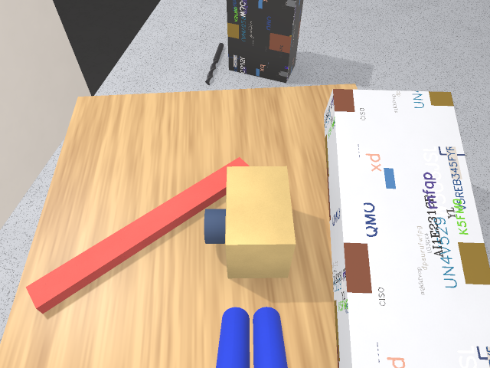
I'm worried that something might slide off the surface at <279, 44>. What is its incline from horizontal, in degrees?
90 degrees.
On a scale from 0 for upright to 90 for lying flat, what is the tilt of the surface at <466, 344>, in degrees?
75 degrees.
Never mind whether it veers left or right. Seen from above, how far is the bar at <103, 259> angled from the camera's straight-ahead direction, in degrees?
50 degrees.
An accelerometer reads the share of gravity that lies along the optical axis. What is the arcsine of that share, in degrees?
52 degrees.
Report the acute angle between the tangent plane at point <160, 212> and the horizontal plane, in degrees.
0 degrees.
